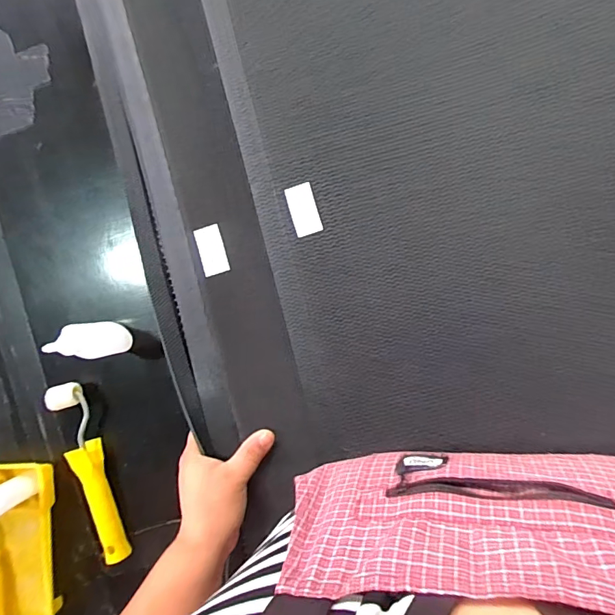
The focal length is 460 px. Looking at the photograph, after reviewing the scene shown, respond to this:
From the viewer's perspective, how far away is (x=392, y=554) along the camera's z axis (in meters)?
0.260

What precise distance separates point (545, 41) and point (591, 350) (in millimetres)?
295

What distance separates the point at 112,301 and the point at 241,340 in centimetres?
17.2

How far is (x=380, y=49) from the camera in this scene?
17.91 inches

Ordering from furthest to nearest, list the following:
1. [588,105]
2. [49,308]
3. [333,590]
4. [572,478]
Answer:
[49,308] → [588,105] → [572,478] → [333,590]

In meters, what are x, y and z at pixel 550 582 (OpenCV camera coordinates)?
(0.121, 0.136, 0.226)

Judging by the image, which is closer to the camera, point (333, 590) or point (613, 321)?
point (333, 590)

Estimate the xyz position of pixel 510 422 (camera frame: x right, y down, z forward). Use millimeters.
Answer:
(196, 111, 440)

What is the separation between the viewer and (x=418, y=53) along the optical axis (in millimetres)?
453

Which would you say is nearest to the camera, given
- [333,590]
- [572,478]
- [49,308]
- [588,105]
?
[333,590]

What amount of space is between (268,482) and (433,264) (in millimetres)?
273

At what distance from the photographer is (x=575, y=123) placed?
0.428 metres

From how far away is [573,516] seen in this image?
0.871 ft

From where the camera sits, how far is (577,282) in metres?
0.433

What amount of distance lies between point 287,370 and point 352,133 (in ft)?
0.811

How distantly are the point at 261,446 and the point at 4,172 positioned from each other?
42.8 cm

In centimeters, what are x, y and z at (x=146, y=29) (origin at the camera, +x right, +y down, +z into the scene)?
(-16.9, -29.2, 47.9)

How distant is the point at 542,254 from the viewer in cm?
43.8

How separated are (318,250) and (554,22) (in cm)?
30.6

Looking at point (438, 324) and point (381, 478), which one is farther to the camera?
point (438, 324)

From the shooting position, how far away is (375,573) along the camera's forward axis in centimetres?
25.2

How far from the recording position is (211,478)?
438mm

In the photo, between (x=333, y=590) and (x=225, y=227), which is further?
(x=225, y=227)
